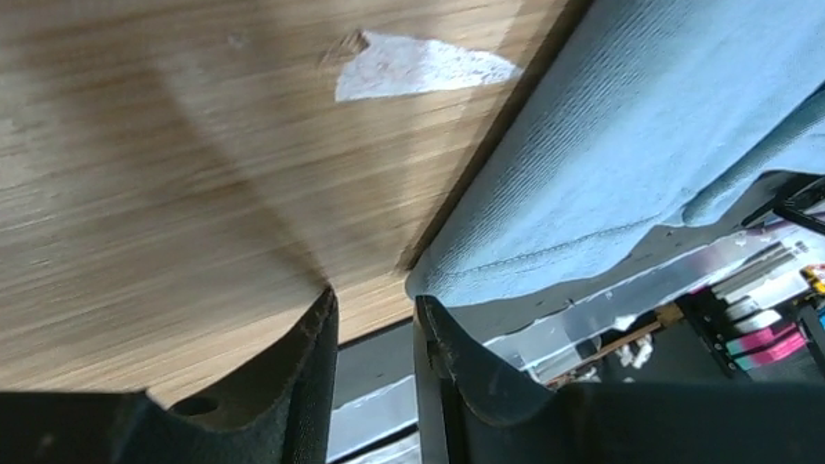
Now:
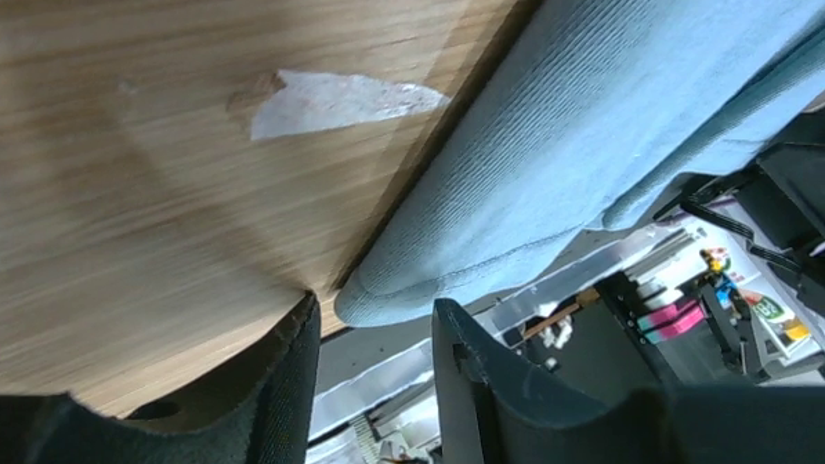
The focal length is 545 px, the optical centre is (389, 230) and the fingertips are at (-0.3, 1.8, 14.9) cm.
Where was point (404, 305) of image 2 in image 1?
[473, 287]
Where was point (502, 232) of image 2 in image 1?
[574, 216]
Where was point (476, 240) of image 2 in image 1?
[546, 222]
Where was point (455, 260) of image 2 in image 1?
[525, 242]
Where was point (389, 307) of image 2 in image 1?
[458, 287]
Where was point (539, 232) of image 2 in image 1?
[613, 220]
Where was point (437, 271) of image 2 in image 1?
[507, 252]
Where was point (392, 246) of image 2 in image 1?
[463, 221]
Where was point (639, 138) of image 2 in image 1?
[721, 122]
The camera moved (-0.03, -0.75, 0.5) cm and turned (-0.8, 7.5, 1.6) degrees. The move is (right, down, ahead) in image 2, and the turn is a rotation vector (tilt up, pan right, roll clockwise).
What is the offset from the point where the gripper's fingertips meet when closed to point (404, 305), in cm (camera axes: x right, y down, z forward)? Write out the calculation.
In image 1: (473, 287)
Lens distortion: small
Corrected for the turn = (473, 287) rotated by (0.8, -7.5, -1.6) degrees = (402, 277)
Parallax in y = 277 - 305 = -28 px
Pixels from centre = 277 - 230 = 47 px
Depth = (focal length * move down - pixels from centre * move ahead) / parallax = (545 * (-0.75) - 47 * 0.5) / (-28) = (-408.75 - 23.5) / (-28) = -432.25 / (-28) = 15.4 cm
Right of the camera = (x - centre x) * depth / focal length = (404 - 389) * 15.4 / 545 = 0.4 cm
Down from the camera = (y - centre y) * depth / focal length = (305 - 230) * 15.4 / 545 = 2.1 cm
Offset = (right, down, depth) - fingertips = (0.4, 2.1, 15.4) - (-0.3, 1.8, 14.9) = (0.7, 0.3, 0.5) cm
Between the fingers? yes
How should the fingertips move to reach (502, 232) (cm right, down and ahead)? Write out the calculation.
In image 1: (574, 216)
Lens distortion: small
Corrected for the turn = (574, 216) rotated by (0.8, -7.5, -1.6) degrees = (497, 205)
Parallax in y = 205 - 232 = -27 px
Pixels from centre = 205 - 230 = -25 px
Depth = (focal length * move down - pixels from centre * move ahead) / parallax = (545 * (-0.75) - (-25) * 0.5) / (-27) = (-408.75 - (-12.5)) / (-27) = -396.25 / (-27) = 14.7 cm
Right of the camera = (x - centre x) * depth / focal length = (502 - 389) * 14.7 / 545 = 3.0 cm
Down from the camera = (y - centre y) * depth / focal length = (232 - 230) * 14.7 / 545 = 0.1 cm
Offset = (right, down, depth) - fingertips = (3.0, 0.1, 14.7) - (-0.3, 1.8, 14.9) = (3.3, -1.7, -0.2) cm
Between the fingers? maybe
